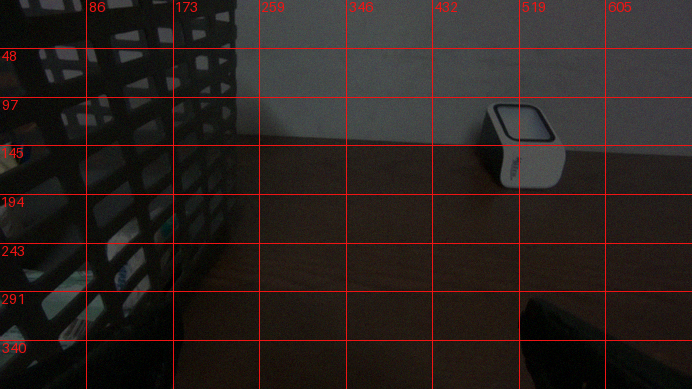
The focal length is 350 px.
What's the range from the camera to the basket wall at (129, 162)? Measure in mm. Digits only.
182

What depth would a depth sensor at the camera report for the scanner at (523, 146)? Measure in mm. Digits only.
465

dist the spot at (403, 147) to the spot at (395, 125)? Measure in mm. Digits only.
43

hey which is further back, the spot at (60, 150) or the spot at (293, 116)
spot at (293, 116)

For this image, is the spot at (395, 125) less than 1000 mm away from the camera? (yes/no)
Yes

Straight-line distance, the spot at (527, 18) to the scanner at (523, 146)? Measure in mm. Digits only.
202

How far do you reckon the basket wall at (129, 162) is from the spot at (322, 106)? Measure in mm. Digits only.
435

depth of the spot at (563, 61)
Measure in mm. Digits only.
540

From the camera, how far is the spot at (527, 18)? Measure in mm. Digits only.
511

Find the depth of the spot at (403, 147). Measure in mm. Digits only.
592

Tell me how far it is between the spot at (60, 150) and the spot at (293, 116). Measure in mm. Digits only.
477

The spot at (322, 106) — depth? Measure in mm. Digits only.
590

